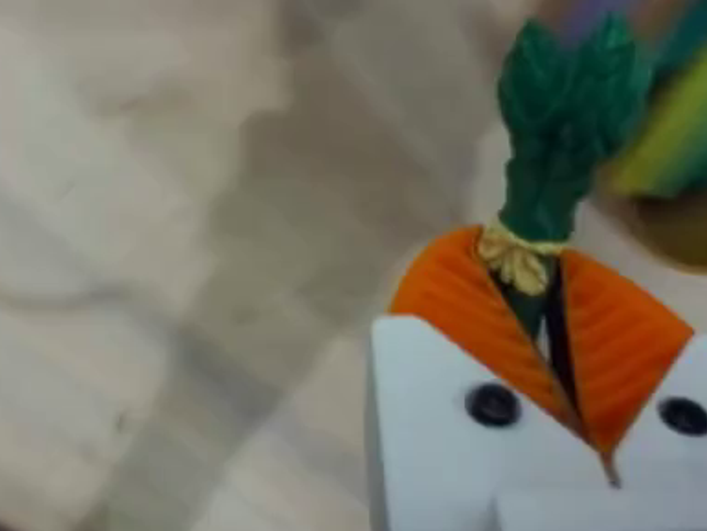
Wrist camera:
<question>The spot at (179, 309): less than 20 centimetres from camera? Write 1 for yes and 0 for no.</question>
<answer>0</answer>
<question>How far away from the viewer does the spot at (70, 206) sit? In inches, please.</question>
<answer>11.9 inches</answer>
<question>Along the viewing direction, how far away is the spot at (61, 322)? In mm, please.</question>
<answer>322 millimetres</answer>
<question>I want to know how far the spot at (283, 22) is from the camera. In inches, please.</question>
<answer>11.5 inches</answer>
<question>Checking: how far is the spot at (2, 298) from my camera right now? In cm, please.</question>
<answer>31.1 centimetres</answer>
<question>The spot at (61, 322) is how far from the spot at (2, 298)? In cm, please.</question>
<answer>2.8 centimetres</answer>
